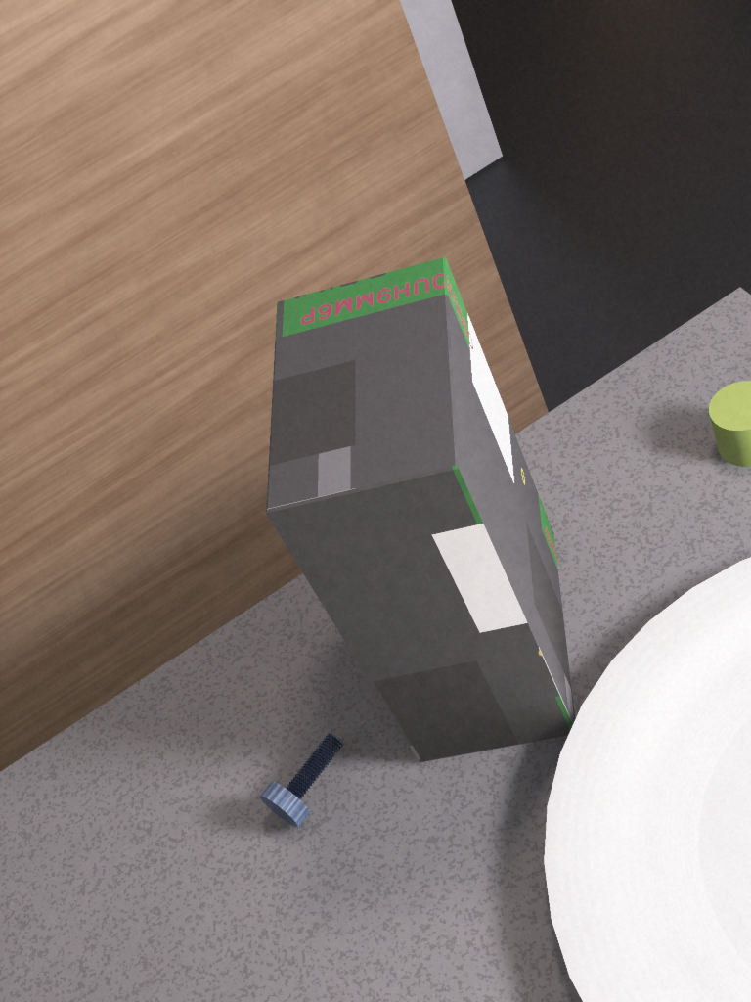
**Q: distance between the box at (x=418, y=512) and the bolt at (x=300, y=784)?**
0.159 m

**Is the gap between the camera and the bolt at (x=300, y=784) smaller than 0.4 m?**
no

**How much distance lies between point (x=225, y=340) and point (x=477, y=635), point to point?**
0.538 m

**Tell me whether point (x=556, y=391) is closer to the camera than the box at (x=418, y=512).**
no

